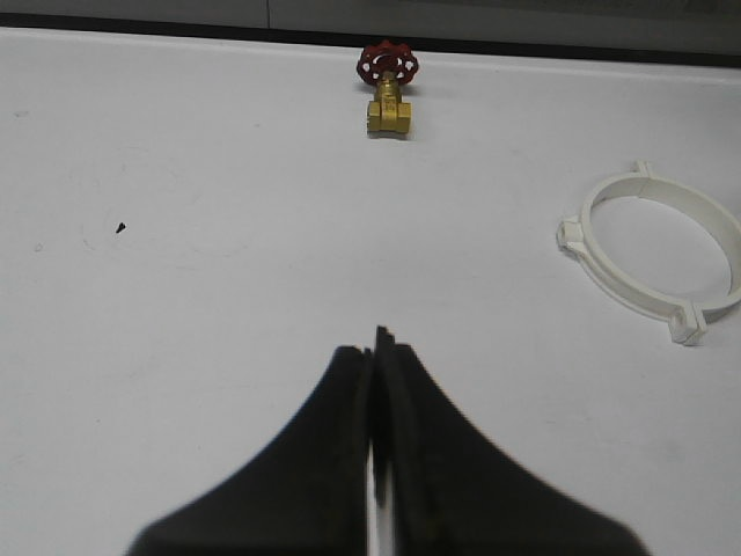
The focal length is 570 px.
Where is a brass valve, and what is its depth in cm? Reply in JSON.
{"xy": [387, 66], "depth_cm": 48.1}
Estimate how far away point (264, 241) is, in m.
0.395
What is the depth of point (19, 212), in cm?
39.5
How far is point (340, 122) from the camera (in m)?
0.475
